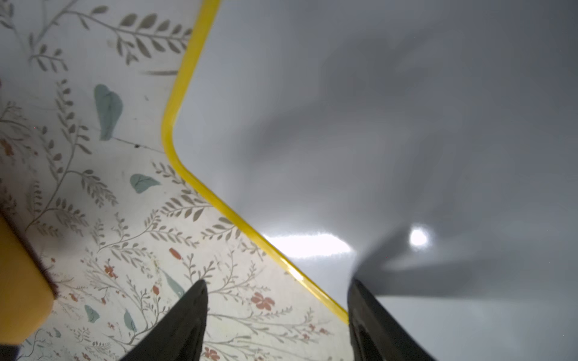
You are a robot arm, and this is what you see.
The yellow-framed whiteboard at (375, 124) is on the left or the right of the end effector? Right.
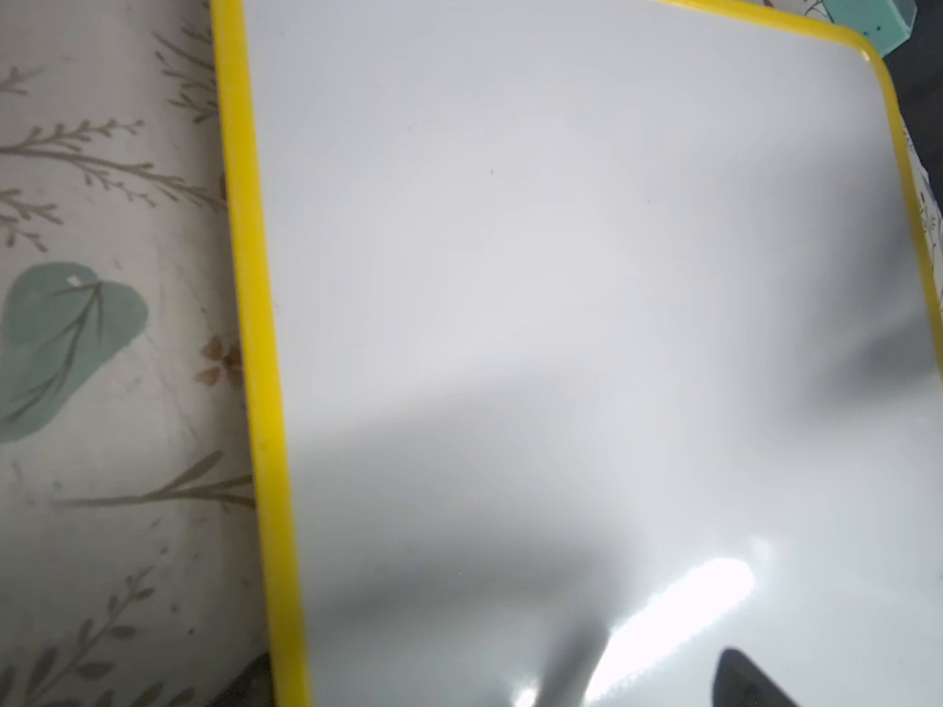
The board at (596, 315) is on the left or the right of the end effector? Right.
